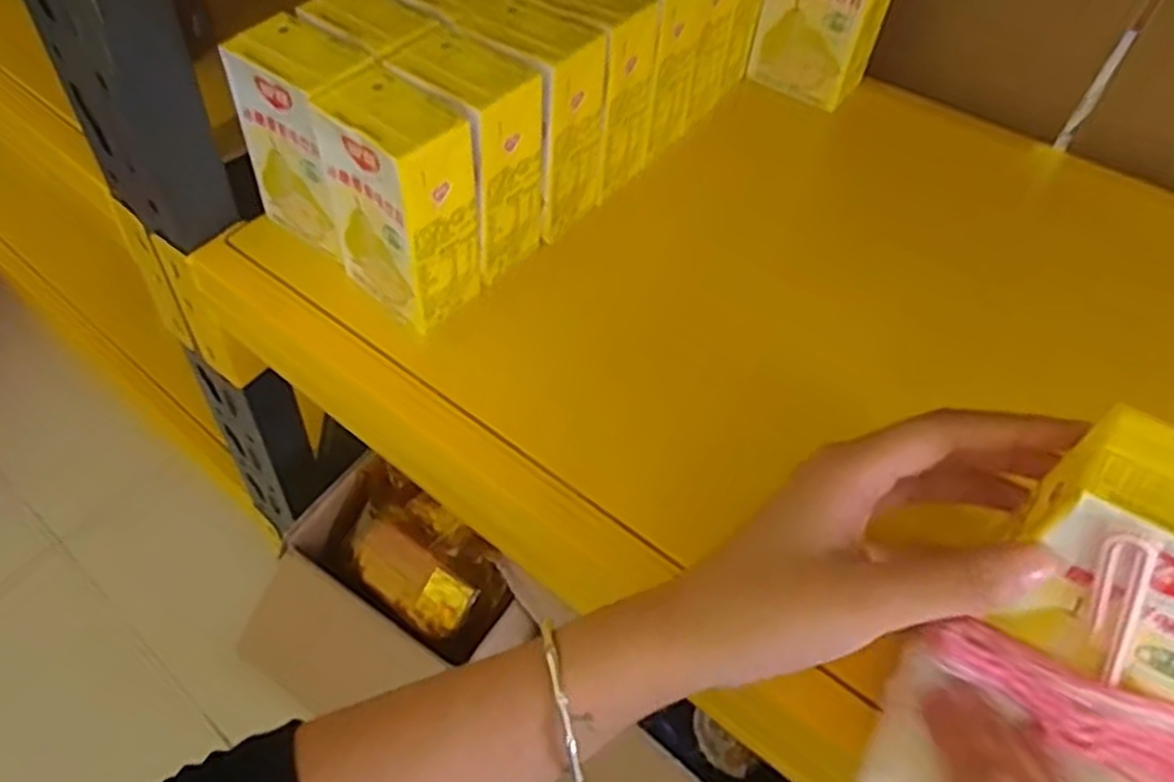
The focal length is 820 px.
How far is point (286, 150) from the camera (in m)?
0.403
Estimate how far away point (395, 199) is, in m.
0.365
